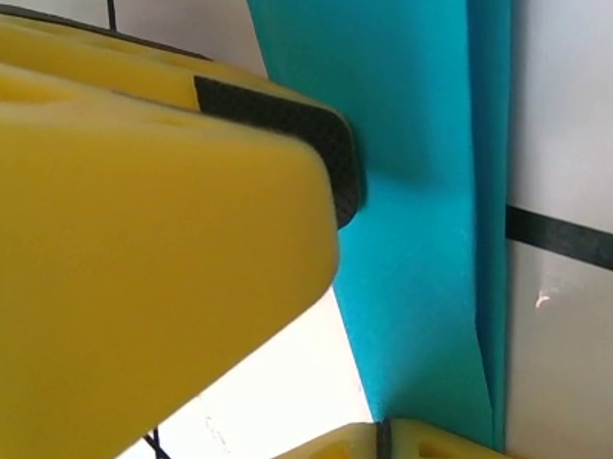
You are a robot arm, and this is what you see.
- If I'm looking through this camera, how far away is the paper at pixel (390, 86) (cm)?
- The depth is 7.5 centimeters.
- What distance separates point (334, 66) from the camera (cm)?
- Point (334, 66) sits about 8.4 centimeters away.
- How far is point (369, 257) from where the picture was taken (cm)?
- Somewhere near 8.7 centimeters.
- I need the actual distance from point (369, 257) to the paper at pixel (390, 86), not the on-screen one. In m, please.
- It comes to 0.025 meters.
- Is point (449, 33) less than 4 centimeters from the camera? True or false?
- false
